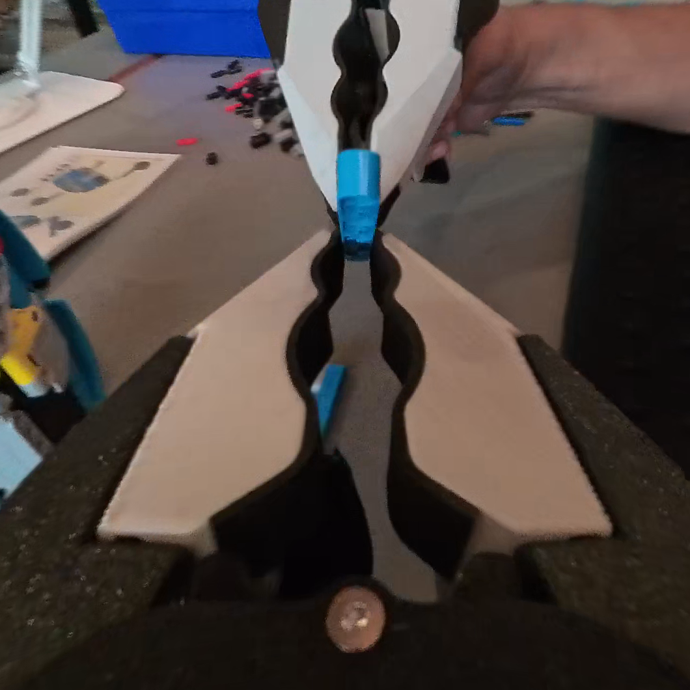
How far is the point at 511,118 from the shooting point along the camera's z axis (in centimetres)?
40.5

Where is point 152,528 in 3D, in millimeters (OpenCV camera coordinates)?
(-23, 21, 68)

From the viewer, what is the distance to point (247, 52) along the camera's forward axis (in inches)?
22.16

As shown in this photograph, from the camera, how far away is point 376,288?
125 mm

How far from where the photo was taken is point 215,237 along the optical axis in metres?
0.338

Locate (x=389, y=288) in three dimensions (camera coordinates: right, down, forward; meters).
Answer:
(0.010, -0.015, 0.121)

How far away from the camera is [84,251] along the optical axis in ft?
1.126

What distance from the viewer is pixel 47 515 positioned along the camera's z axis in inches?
2.74

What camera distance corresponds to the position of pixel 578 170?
345mm

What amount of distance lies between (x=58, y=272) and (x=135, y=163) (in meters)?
0.131

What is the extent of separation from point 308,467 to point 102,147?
47.0 cm

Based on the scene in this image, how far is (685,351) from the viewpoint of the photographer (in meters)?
0.213

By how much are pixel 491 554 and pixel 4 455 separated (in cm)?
18.9

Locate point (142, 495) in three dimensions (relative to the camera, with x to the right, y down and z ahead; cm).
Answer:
(-2.6, 1.8, 7.1)

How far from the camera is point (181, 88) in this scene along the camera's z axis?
525 mm
